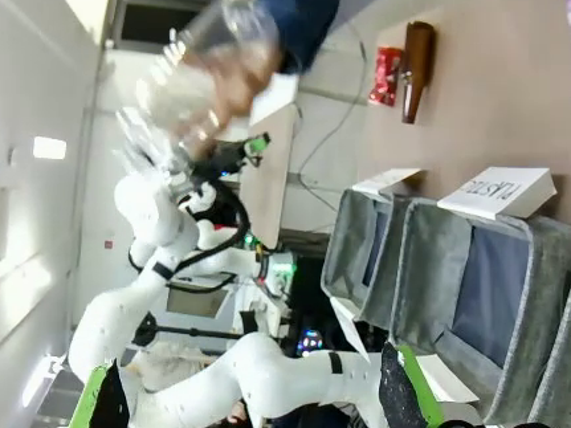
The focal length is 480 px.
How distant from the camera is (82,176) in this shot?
4.932 metres

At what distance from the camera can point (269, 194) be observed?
2.185 metres

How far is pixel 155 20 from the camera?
4.933 meters

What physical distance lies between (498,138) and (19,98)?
128.89 inches

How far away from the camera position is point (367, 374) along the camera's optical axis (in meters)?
0.970

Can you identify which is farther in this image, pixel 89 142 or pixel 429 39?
pixel 89 142

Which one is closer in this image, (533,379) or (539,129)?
(533,379)

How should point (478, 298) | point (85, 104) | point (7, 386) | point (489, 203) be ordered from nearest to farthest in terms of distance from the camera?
point (489, 203)
point (478, 298)
point (7, 386)
point (85, 104)

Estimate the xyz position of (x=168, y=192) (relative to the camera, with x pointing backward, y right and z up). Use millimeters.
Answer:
(-935, -228, 43)

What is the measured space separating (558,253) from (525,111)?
0.240 meters

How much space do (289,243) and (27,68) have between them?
240.4 centimetres

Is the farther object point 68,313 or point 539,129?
point 68,313

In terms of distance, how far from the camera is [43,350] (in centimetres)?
408.5

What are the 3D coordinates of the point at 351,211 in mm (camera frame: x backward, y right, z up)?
(-1020, 140, 7)

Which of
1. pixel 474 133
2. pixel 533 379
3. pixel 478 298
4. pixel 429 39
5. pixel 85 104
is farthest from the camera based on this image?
pixel 85 104

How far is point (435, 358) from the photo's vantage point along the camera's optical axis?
623 mm

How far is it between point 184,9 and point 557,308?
5248 millimetres

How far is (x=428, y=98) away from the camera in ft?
2.818

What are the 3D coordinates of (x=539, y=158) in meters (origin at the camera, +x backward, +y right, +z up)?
(-0.555, 0.323, 0.075)

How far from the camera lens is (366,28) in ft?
11.550

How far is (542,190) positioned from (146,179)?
708mm

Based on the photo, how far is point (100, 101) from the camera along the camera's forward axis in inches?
193.90

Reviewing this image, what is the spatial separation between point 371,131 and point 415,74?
28.3 centimetres
